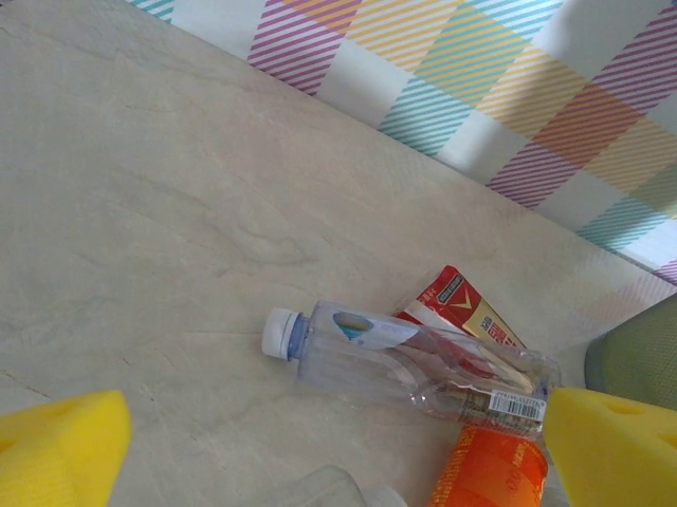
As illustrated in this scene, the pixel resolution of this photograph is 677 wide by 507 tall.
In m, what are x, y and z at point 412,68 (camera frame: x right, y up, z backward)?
(0.089, 0.210, -0.464)

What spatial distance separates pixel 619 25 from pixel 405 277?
13.17 inches

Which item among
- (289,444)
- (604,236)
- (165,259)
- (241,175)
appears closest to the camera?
(289,444)

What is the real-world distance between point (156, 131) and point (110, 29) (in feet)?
0.467

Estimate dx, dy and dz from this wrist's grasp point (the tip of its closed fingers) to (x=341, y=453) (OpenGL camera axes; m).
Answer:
(0.005, -0.093, -0.174)

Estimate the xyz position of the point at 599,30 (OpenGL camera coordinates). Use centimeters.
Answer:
(27.1, 22.8, -41.7)

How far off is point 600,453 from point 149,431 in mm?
221

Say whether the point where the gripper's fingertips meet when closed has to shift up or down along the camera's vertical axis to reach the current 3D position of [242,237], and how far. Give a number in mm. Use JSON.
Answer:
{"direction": "up", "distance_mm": 49}

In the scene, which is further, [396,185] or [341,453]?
[396,185]

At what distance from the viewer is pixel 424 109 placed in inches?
19.65

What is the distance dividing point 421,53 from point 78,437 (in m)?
0.476

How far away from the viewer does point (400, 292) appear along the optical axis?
1.230 ft

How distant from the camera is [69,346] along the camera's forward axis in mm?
233

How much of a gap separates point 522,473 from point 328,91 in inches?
16.75

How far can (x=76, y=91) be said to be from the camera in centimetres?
33.9

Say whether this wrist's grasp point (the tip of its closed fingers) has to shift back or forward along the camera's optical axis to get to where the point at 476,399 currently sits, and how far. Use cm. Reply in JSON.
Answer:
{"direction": "forward", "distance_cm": 14.2}

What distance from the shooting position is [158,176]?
0.328 meters

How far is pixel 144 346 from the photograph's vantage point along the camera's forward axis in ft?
0.822

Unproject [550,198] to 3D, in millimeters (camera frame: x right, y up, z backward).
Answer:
(305, 80, -578)

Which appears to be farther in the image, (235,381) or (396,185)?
(396,185)

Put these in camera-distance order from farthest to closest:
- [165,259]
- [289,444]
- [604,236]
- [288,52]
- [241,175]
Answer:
[604,236]
[288,52]
[241,175]
[165,259]
[289,444]

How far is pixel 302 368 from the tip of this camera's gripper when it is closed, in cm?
17.0

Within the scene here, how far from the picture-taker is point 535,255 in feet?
1.693

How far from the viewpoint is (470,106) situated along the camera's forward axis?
491 millimetres

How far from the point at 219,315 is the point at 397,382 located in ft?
0.416

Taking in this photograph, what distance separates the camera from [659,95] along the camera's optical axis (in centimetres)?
46.1

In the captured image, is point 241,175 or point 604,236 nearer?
point 241,175
